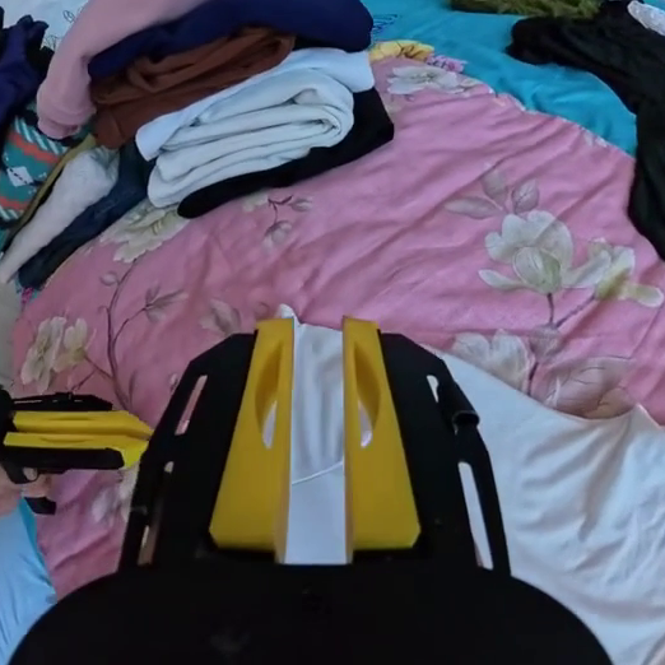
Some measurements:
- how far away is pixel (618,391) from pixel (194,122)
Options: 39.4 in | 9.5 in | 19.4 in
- 19.4 in
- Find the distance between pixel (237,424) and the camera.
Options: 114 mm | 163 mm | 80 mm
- 80 mm
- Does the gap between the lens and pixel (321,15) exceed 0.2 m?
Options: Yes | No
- Yes
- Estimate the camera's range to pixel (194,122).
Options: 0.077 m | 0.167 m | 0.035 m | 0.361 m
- 0.361 m
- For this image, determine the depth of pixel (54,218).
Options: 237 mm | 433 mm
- 433 mm
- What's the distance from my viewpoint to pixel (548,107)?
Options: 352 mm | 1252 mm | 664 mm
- 352 mm
